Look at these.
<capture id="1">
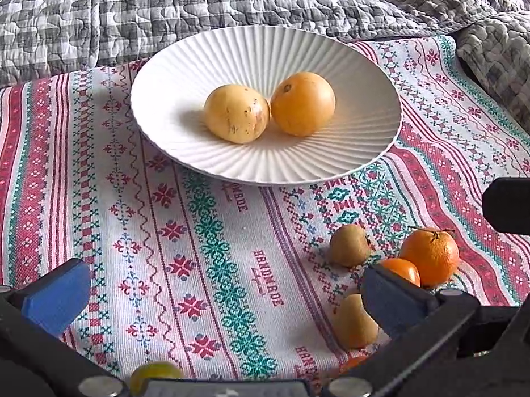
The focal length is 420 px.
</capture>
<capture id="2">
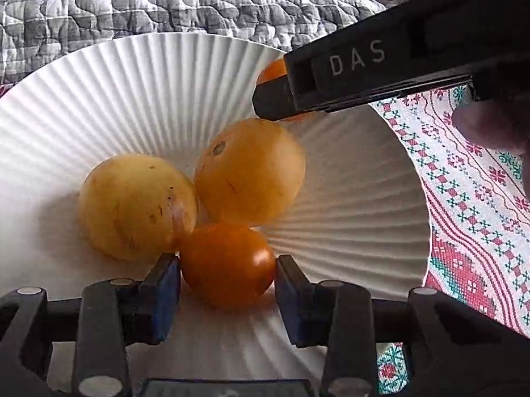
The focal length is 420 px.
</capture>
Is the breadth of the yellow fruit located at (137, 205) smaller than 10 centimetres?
Yes
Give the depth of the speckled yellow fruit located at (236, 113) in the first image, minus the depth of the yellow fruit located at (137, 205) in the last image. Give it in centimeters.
14.4
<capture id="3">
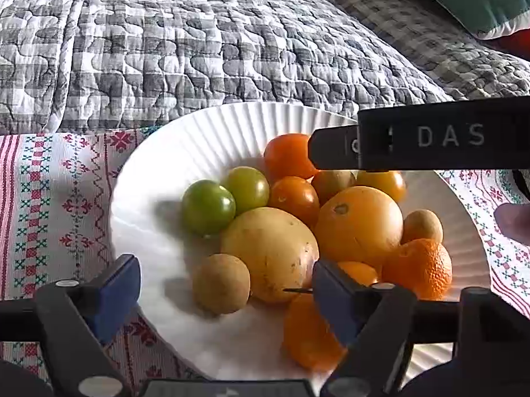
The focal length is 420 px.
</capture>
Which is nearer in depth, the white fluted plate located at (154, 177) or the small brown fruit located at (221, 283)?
small brown fruit
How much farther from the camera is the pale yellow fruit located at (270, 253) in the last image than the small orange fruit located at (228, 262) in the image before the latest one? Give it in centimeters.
4.9
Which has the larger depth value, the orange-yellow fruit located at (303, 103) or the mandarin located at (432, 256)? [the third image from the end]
orange-yellow fruit
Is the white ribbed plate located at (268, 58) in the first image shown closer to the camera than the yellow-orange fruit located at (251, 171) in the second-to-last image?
No
